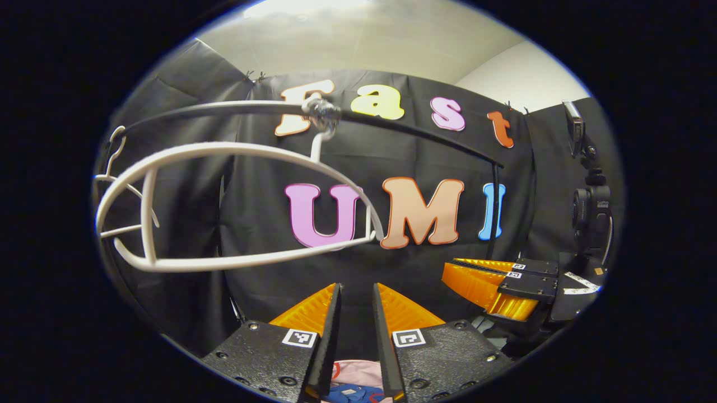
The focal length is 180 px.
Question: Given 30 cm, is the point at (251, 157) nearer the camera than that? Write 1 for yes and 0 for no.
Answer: 0

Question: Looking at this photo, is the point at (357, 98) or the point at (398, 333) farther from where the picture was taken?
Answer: The point at (357, 98).

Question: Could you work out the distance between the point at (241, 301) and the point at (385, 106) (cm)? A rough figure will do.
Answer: ~123 cm.

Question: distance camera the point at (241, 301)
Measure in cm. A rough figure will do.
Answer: ~62 cm.

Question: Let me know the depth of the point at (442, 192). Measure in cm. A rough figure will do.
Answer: ~63 cm.

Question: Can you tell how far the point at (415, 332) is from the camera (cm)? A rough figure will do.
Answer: ~6 cm.

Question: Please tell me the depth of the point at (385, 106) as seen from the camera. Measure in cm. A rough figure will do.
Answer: ~66 cm.

